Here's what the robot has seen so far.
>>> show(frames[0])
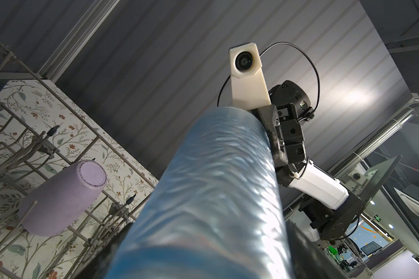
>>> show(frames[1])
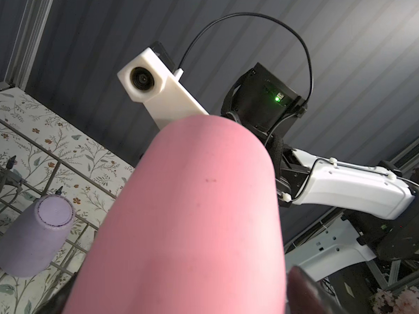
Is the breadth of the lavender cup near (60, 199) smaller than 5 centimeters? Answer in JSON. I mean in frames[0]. {"estimate": false}
